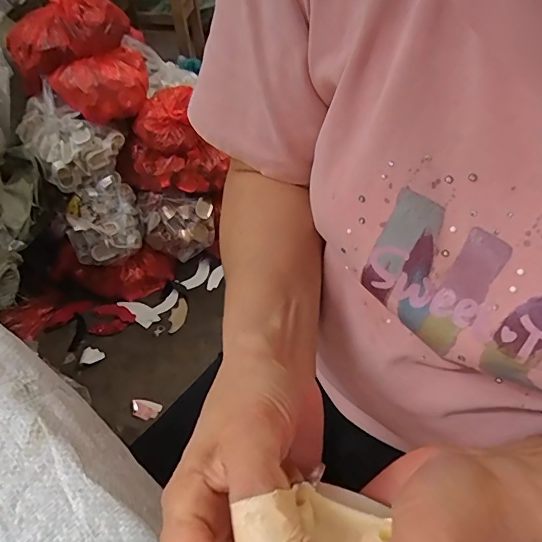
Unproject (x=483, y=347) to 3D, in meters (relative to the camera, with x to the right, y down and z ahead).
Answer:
(0.100, 0.036, 0.209)

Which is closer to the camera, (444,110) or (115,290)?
(444,110)

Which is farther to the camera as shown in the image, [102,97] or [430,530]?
[102,97]

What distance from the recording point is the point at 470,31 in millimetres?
182

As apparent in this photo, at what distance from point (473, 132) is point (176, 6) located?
191.3 cm

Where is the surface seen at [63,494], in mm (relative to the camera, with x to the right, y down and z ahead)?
(-116, 125, 249)

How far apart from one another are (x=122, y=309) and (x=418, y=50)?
109.3 centimetres

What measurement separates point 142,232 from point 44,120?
34.9 centimetres

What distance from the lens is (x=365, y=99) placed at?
0.692 feet

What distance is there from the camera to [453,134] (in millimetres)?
199

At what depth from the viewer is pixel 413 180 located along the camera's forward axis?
0.691ft

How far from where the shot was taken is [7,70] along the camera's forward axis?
1.063m

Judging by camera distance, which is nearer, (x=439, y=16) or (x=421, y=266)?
(x=439, y=16)

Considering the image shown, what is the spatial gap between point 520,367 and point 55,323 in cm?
114.8

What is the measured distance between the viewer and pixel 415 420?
272 millimetres

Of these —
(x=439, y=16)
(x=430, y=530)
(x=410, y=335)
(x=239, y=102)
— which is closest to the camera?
(x=430, y=530)

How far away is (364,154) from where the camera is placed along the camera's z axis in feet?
0.722

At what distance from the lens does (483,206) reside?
20.6 cm

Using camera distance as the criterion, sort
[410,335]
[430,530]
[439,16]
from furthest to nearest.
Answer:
[410,335], [439,16], [430,530]

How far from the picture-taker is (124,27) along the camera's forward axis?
3.627ft

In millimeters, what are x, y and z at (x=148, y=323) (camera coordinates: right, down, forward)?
(-319, 136, 1156)

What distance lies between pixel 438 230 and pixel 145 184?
104.7 cm

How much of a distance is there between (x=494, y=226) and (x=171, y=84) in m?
1.141
